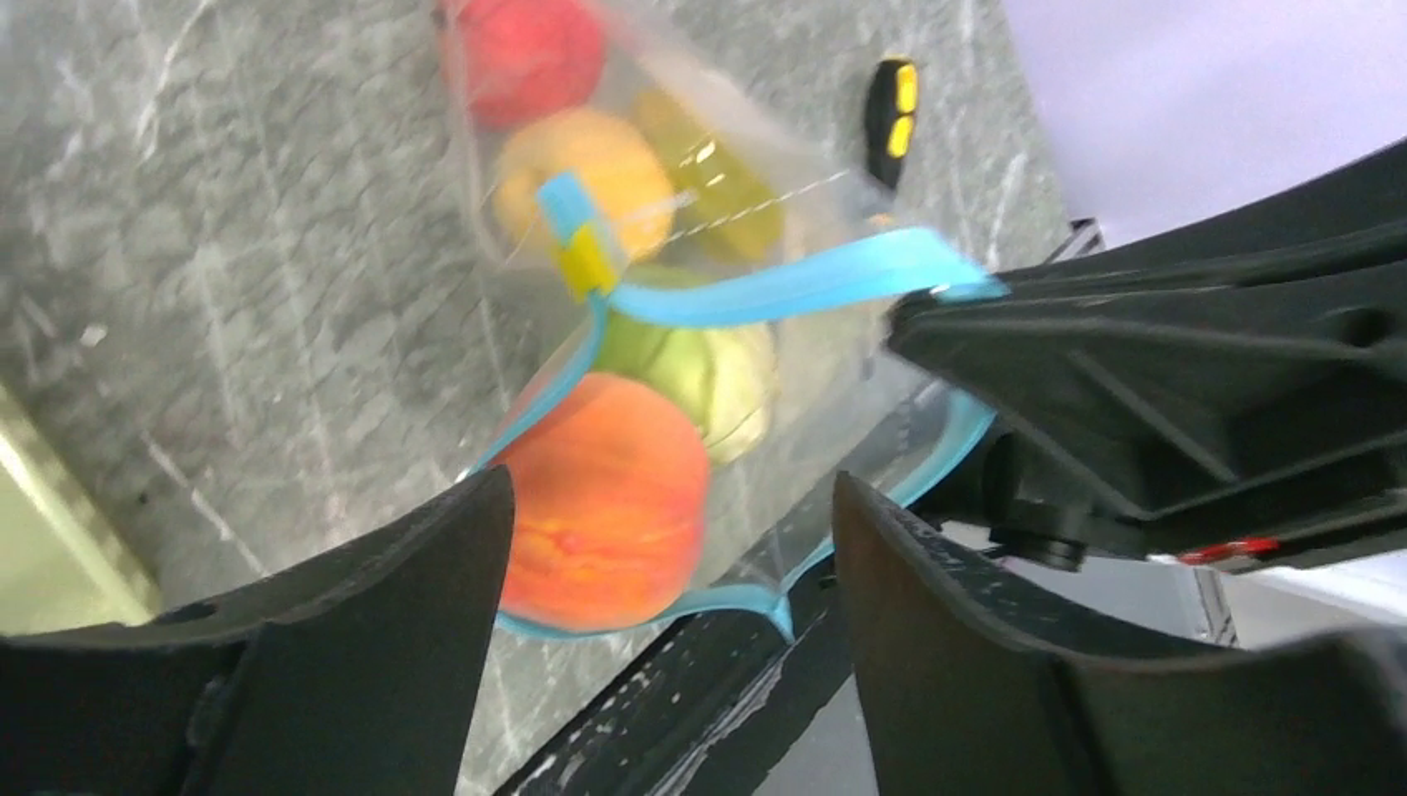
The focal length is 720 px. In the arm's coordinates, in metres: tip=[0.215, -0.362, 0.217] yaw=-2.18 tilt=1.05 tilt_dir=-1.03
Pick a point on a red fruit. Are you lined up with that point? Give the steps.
Red fruit: at (530, 57)
Spot straight below the gripper: (552, 469)
Error right in the picture ≈ 0.026 m (measured in the arm's xy plane; from this camera angle, the point appears left of the landing spot)
Error up in the picture ≈ 0.165 m
Picture right, in the arm's axes = (cos(yaw), sin(yaw)) = (cos(-2.18), sin(-2.18)) = (-0.572, -0.820)
Picture up, in the arm's axes = (-sin(yaw), cos(yaw)) = (0.820, -0.572)
Move = error right × picture right + error up × picture up = 0.026 × (-0.572, -0.820) + 0.165 × (0.820, -0.572) = (0.120, -0.116) m
New position = tip + move = (0.215, -0.362) + (0.120, -0.116) = (0.335, -0.478) m
Distance to move = √(0.120² + (-0.116)²) = 0.167 m
Lined up (within 0.02 m)? 0.167 ≥ 0.02, so no
